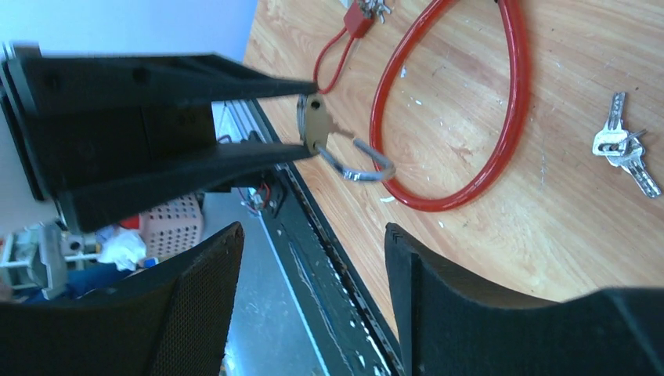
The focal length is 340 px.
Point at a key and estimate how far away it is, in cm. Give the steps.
Position in the image: (609, 144)
Opposite edges: (610, 105), (610, 155)
Apparent size = 155 - 105 = 50 px
Real size ~ 3.3 cm
Depth = focal length * real size / apparent size = 340 * 3.3 / 50 = 22.4 cm
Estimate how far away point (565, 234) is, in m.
0.235
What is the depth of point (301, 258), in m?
0.543
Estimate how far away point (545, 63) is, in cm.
24.6
